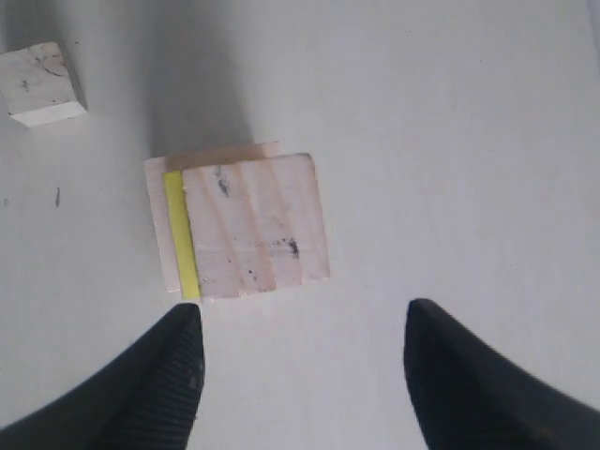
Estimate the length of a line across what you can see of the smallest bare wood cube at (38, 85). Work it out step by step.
True size ~ 5.2 cm
Endpoints: (28, 47), (48, 122)
Apparent size = sqrt((48 - 28)**2 + (122 - 47)**2) = 78 px
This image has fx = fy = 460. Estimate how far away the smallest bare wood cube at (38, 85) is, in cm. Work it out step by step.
Distance from the camera = focal length * true size / apparent size = 460 * 5.2 / 78 = 30.7 cm
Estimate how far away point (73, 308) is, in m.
0.339
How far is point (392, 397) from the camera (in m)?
0.395
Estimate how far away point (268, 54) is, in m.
0.383
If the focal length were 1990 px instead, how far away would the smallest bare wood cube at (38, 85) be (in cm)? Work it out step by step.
Distance from the camera = focal length * true size / apparent size = 1990 * 5.2 / 78 = 132.7 cm
